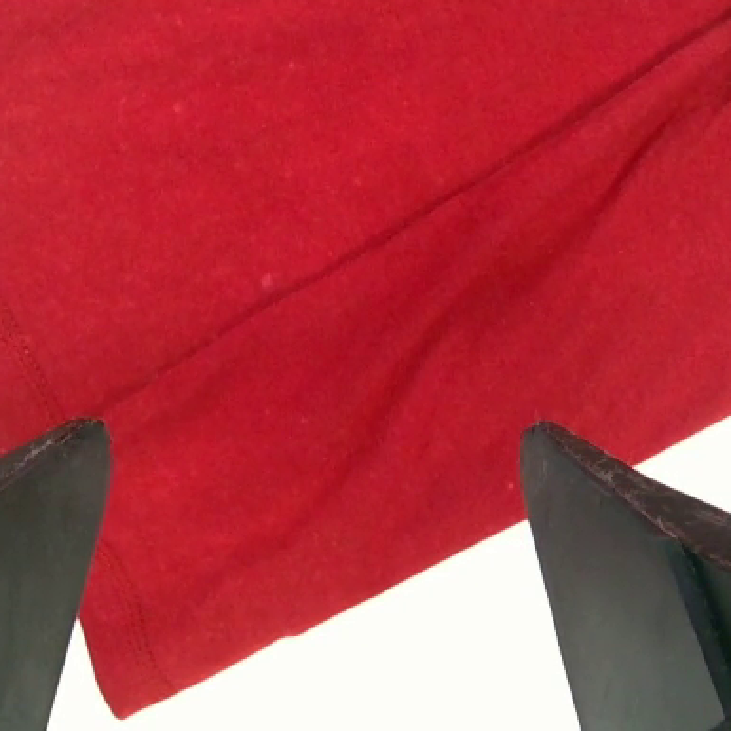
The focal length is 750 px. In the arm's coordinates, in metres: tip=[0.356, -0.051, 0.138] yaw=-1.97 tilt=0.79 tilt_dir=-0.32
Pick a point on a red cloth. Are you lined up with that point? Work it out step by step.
Red cloth: pixel (327, 187)
Spot straight below the gripper: (354, 360)
Offset right in the picture ≈ -0.009 m
Offset up in the picture ≈ 0.062 m
Picture right, in the arm's axes = (cos(yaw), sin(yaw)) = (cos(-1.97), sin(-1.97)) = (-0.389, -0.921)
Picture up, in the arm's axes = (-sin(yaw), cos(yaw)) = (0.921, -0.389)
Move = offset right · picture right + offset up · picture up = -0.009 · (-0.389, -0.921) + 0.062 · (0.921, -0.389) = (0.061, -0.016) m
Target = tip + move = (0.356, -0.051) + (0.061, -0.016) = (0.417, -0.067) m
Length of the move = √(0.061² + (-0.016)²) = 0.063 m
Lined up (within 0.02 m)? 0.063 ≥ 0.02, so no
